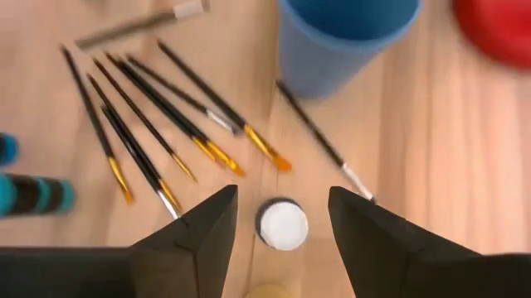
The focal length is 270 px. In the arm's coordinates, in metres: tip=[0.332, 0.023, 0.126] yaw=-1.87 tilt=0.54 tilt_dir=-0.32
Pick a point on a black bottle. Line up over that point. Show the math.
Black bottle: at (282, 223)
Going straight down, the gripper lands at: (273, 198)
Offset right in the image ≈ 0.000 m
Offset up in the image ≈ -0.015 m
Image right, in the arm's axes = (cos(yaw), sin(yaw)) = (cos(-1.87), sin(-1.87)) = (-0.295, -0.956)
Image up, in the arm's axes = (-sin(yaw), cos(yaw)) = (0.956, -0.295)
Move = offset right × image right + offset up × image up = 0.000 × (-0.295, -0.956) + (-0.015) × (0.956, -0.295) = (-0.014, 0.004) m
Goal = tip + move = (0.332, 0.023) + (-0.014, 0.004) = (0.318, 0.027) m
Distance to move = √((-0.014)² + 0.004²) = 0.015 m
Lined up to begin with (within 0.02 m)? 0.015 < 0.02, so yes
